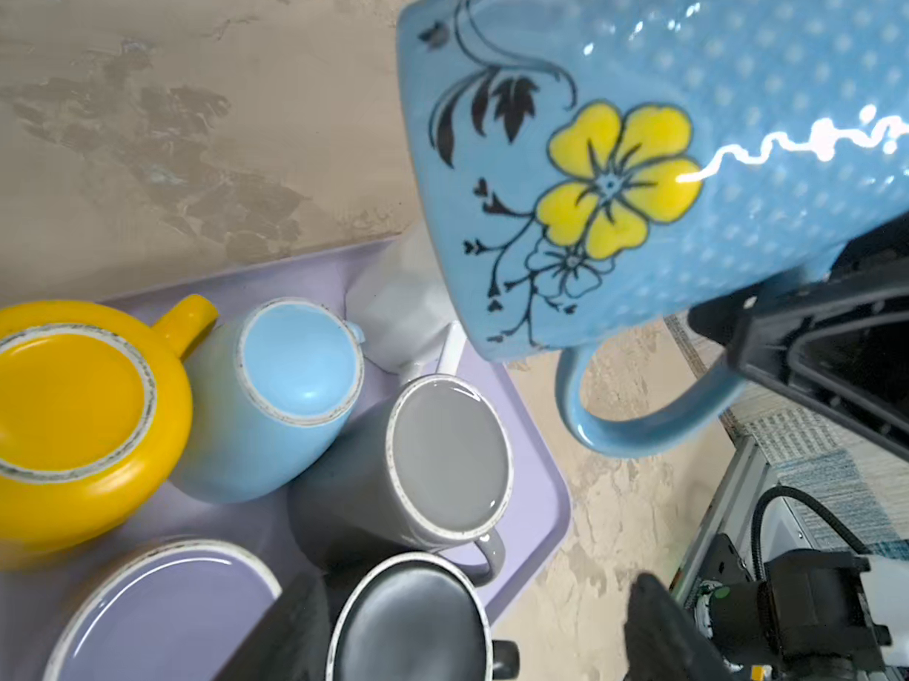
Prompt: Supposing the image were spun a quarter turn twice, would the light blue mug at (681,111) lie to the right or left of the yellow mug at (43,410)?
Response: Left.

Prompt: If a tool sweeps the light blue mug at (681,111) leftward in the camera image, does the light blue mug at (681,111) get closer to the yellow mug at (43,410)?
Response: Yes.

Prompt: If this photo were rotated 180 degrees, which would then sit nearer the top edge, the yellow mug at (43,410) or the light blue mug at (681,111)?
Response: The yellow mug.

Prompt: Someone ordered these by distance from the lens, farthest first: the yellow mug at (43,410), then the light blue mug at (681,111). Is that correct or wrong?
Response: Correct.

